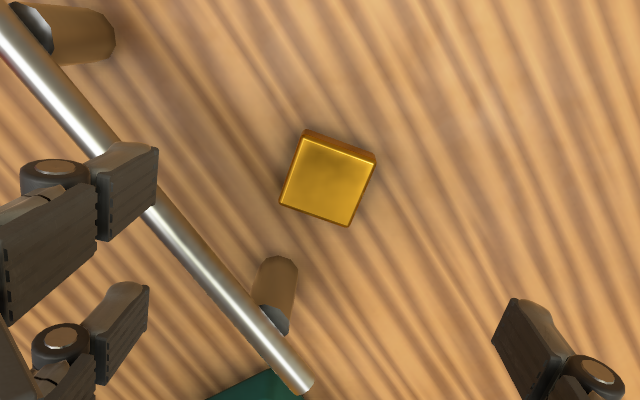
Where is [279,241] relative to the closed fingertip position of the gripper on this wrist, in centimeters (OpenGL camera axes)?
(-3.0, 0.3, -12.3)

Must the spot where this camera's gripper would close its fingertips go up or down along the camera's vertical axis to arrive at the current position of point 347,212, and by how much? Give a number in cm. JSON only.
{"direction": "up", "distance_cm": 2.3}

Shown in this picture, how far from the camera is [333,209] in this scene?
0.802 feet

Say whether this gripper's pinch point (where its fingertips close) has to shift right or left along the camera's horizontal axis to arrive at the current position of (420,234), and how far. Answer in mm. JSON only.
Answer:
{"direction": "right", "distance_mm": 61}

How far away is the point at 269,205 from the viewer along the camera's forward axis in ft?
0.869

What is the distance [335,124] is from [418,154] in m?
0.053

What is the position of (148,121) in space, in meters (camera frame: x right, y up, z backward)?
(-0.102, 0.047, -0.248)

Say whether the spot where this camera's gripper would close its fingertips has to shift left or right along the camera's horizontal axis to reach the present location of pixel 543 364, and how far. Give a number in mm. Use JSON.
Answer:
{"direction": "right", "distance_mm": 63}

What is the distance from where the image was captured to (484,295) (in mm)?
282

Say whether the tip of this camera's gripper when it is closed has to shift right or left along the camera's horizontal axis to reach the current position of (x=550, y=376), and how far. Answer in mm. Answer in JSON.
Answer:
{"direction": "right", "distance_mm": 66}

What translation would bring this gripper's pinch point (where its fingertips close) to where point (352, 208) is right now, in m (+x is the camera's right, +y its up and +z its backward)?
(0.016, 0.025, -0.092)

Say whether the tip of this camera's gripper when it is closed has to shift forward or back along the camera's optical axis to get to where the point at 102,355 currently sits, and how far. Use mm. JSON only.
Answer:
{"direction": "back", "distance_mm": 22}

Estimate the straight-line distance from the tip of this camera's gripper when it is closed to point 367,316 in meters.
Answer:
0.154

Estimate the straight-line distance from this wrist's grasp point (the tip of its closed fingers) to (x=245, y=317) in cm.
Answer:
8.1

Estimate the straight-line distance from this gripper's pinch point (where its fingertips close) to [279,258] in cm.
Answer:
12.8

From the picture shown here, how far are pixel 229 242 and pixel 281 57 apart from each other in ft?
0.402

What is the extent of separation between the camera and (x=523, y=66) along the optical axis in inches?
8.94

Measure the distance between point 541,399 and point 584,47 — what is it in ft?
0.609

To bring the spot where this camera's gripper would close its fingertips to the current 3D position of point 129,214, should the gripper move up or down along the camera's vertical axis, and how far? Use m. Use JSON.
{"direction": "up", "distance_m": 0.026}

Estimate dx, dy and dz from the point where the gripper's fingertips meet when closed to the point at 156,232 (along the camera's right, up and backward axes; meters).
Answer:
(-0.081, 0.015, -0.046)
